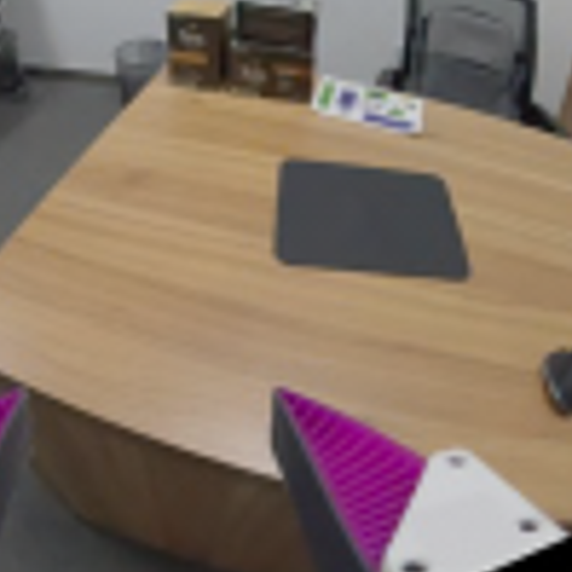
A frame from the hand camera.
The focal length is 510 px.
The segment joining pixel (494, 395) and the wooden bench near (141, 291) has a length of 414mm.
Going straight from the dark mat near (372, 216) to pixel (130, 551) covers 912mm.
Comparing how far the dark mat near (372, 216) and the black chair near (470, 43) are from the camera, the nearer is the dark mat.
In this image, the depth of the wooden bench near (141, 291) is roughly 551mm.
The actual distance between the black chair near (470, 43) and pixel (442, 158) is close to 604mm.
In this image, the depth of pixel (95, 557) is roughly 998mm.
